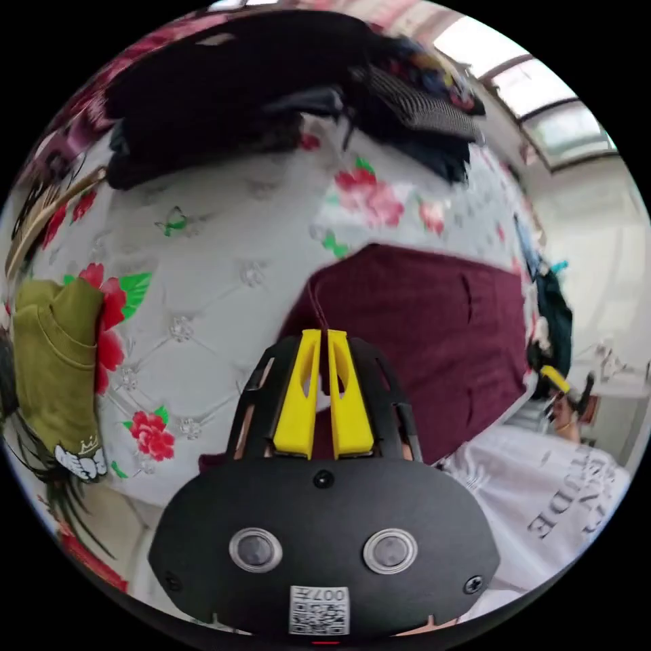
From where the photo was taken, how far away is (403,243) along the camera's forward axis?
351mm

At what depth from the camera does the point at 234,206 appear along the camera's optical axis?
0.25 m

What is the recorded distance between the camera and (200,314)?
233 mm

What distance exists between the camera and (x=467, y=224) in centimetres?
44.7

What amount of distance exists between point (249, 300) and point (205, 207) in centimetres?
17.6

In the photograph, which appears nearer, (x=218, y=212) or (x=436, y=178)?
(x=218, y=212)

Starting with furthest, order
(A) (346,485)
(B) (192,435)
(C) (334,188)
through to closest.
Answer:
(C) (334,188) > (B) (192,435) > (A) (346,485)

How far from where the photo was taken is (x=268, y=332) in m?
0.27

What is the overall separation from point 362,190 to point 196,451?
1.817ft

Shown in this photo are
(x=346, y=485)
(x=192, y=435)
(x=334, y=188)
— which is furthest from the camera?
(x=334, y=188)

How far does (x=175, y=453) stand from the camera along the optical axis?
20.4 cm

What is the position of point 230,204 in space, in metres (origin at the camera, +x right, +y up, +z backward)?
(-0.157, 0.202, -0.243)

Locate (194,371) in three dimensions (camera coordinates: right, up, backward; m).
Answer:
(-0.190, -0.057, -0.228)

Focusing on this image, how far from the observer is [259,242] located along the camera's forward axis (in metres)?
0.26

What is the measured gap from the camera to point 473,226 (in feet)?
1.51

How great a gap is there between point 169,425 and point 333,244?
0.39 m

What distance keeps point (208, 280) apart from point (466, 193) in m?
0.82

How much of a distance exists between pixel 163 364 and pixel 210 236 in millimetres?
201

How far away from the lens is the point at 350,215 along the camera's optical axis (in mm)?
313

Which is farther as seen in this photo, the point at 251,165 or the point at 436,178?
the point at 436,178

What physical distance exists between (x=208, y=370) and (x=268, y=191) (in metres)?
0.30

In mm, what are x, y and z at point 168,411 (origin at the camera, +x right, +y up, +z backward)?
(-238, -121, -208)

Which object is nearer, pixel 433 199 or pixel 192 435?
pixel 192 435
